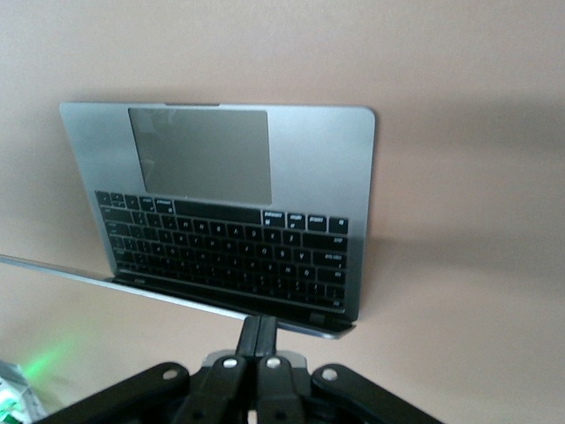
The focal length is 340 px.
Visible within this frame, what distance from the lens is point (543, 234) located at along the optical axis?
26.1 centimetres

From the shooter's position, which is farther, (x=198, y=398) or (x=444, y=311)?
(x=444, y=311)

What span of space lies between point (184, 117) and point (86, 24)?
0.388ft

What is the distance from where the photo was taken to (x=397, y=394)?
378mm

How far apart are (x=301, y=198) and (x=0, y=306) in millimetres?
580

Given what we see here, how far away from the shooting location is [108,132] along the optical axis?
0.33m

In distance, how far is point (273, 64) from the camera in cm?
26.4

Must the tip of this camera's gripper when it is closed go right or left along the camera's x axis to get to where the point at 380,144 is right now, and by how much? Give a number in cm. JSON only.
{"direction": "right", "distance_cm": 8.5}

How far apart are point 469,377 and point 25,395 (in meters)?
0.81

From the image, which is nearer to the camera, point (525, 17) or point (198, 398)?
point (198, 398)

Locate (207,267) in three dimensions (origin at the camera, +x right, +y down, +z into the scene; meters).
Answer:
(-0.083, 0.058, 0.367)

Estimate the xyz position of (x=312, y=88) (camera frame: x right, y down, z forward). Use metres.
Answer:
(0.021, -0.096, 0.264)

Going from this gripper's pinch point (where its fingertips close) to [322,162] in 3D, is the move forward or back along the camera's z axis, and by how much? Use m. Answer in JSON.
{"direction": "forward", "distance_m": 0.115}

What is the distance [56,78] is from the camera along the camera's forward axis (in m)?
0.33

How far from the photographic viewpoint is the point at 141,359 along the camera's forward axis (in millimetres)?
503

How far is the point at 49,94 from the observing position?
339 millimetres

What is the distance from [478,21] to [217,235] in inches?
10.67

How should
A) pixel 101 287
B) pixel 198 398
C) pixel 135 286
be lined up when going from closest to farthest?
pixel 198 398, pixel 135 286, pixel 101 287

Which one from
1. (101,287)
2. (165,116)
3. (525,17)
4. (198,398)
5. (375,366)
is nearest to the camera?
(198,398)

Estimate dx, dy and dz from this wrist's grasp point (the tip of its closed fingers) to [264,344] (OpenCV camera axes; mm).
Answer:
(3, -9, -32)

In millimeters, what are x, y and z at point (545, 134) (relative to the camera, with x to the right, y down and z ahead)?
(179, -54, 232)

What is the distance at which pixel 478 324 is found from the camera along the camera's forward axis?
0.31 metres

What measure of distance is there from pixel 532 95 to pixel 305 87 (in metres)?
0.16

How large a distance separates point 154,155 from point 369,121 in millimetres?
200

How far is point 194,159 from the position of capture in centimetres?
31.2

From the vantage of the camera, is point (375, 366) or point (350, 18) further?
point (375, 366)

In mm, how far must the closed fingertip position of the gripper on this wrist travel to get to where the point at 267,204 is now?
162
